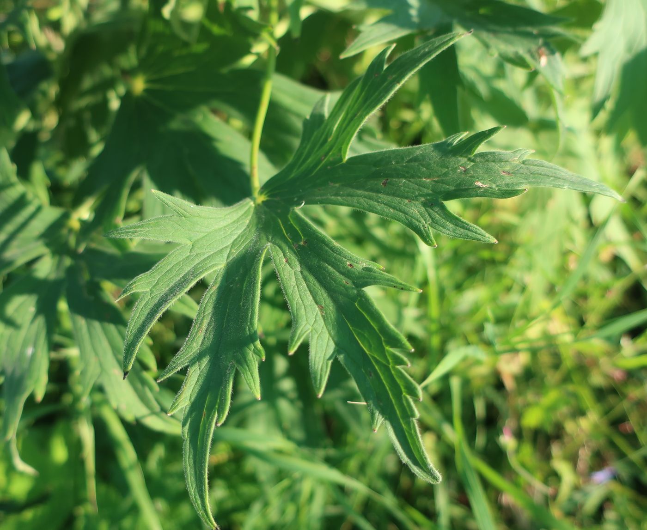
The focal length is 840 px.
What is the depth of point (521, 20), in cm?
23.6
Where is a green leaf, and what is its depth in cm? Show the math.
Position in the image: (107, 355)
Opposite edges: (67, 271), (154, 429)
Span in pixels = √((154 − 67)² + (429 − 271)²) = 180 px
True span ≈ 5.0 cm
Depth = focal length × true span ÷ span in pixels = 840 × 5.0 ÷ 180 = 23.3 cm
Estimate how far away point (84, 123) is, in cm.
29.7
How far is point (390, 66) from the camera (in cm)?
21.1
